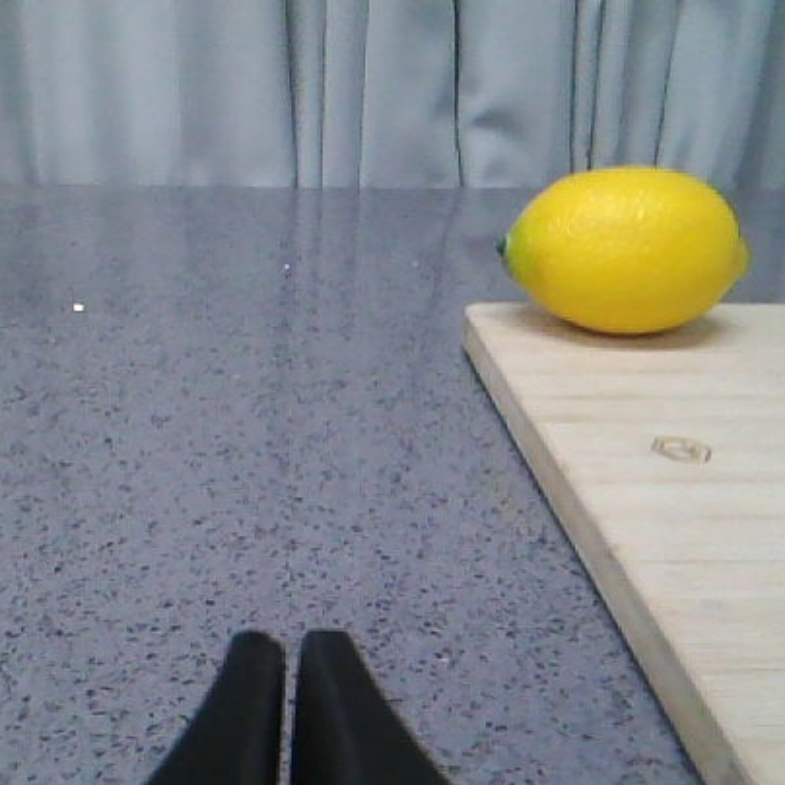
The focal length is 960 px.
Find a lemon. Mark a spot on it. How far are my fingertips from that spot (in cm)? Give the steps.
Where the fingertips would meet: at (289, 700), depth ≈ 11.6 cm
Lemon: at (630, 247), depth ≈ 34.6 cm
Ahead = object depth - fingertip depth = 34.6 - 11.6 = 23.0 cm
Right of the fingertips ≈ 12.2 cm
Down from the fingertips ≈ -9.8 cm
Total distance = sqrt(ahead^2 + right^2 + down^2) = sqrt(23.0^2 + 12.2^2 + (-9.8)^2) = 27.8 cm
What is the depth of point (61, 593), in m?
0.253
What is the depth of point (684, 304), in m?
0.357
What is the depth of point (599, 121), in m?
0.693
